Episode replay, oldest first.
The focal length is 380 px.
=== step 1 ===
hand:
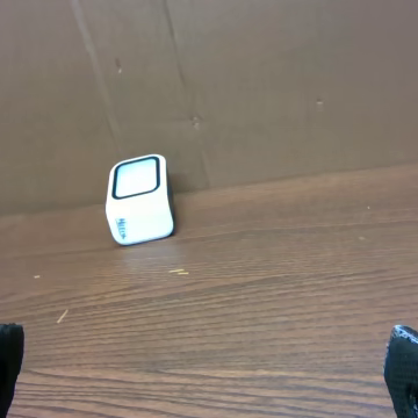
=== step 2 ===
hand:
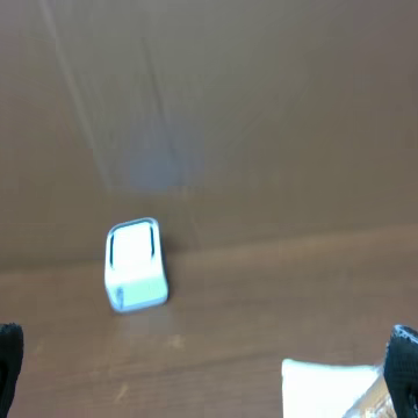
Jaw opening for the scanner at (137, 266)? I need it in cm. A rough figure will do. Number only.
9
